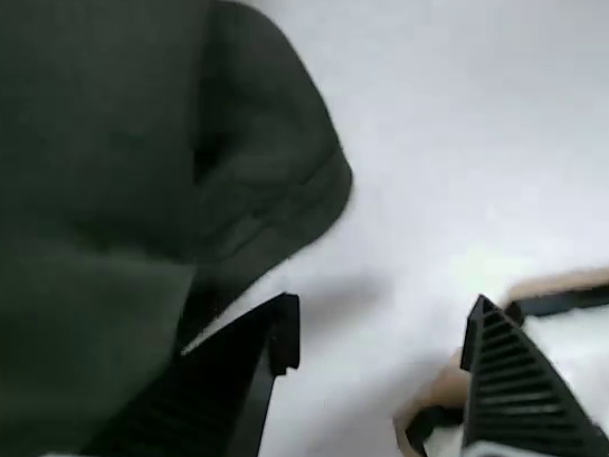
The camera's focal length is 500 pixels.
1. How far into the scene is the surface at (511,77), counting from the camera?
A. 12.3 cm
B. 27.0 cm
A. 12.3 cm
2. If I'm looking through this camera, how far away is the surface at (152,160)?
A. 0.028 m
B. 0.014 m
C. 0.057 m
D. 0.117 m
D. 0.117 m
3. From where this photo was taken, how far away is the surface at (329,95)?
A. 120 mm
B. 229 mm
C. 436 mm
A. 120 mm
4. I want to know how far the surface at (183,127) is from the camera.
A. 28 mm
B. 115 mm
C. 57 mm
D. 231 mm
B. 115 mm
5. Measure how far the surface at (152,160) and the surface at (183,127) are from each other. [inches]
0.4 in
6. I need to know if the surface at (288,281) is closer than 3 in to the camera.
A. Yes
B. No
B. No
